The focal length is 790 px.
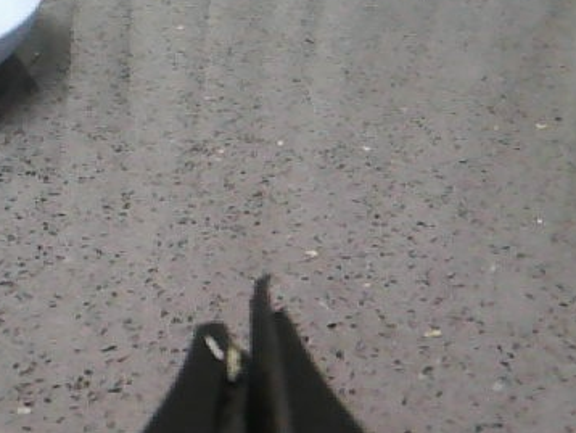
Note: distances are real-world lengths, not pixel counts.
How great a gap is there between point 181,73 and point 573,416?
21.9 cm

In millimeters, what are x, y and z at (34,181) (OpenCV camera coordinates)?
(-87, -12, 266)

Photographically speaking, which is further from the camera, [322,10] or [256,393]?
[322,10]

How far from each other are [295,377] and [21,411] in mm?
114

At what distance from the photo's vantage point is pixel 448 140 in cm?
33.3

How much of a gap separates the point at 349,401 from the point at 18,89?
19.9 cm

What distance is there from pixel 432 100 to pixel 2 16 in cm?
19.8

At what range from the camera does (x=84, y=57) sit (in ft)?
1.165

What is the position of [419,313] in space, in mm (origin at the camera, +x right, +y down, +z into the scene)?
(38, 28, 237)

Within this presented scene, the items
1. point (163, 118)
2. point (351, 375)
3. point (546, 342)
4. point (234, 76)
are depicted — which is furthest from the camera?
point (234, 76)

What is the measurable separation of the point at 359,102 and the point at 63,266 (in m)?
0.170

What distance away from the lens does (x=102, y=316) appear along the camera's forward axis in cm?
21.6

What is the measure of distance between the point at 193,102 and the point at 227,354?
242 millimetres

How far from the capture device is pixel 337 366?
0.214 meters

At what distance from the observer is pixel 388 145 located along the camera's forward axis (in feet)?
1.056

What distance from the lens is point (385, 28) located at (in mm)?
438

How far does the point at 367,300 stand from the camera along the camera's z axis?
23.9 cm

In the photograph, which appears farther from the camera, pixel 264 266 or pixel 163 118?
pixel 163 118

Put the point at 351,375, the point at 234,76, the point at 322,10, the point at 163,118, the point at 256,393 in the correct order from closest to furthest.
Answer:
the point at 256,393, the point at 351,375, the point at 163,118, the point at 234,76, the point at 322,10

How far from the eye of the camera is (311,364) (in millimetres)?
100

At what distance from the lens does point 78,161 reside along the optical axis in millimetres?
280

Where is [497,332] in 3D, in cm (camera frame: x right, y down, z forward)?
(6.0, 3.3, 23.6)
